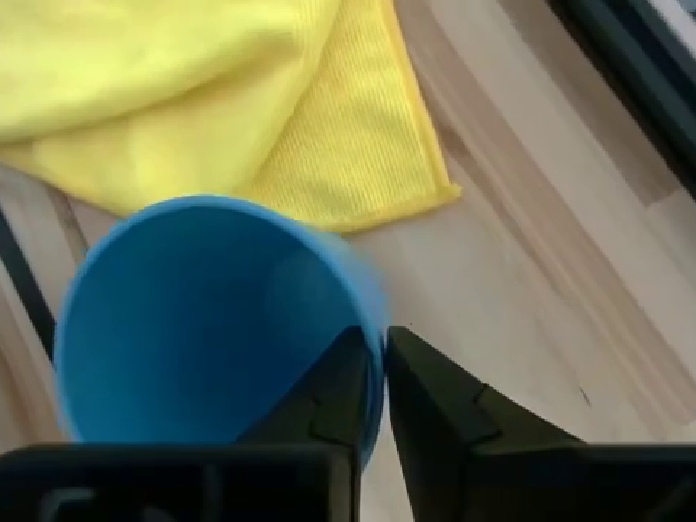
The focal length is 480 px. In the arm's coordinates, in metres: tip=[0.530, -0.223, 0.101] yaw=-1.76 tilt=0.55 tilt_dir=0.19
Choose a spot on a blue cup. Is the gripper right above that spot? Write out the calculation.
Blue cup: pixel (203, 313)
Where the gripper would land: (410, 338)
Error right in the image: about -0.058 m
Error up in the image: about 0.008 m
Image right, in the arm's axes = (cos(yaw), sin(yaw)) = (cos(-1.76), sin(-1.76)) = (-0.188, -0.982)
Image up, in the arm's axes = (-sin(yaw), cos(yaw)) = (0.982, -0.188)
Move = error right * image right + error up * image up = -0.058 * (-0.188, -0.982) + 0.008 * (0.982, -0.188) = (0.019, 0.055) m
New position = tip + move = (0.530, -0.223) + (0.019, 0.055) = (0.549, -0.168) m
Distance to move = sqrt(0.019^2 + 0.055^2) = 0.058 m
Lined up (within 0.02 m)? 0.058 >= 0.02, so no
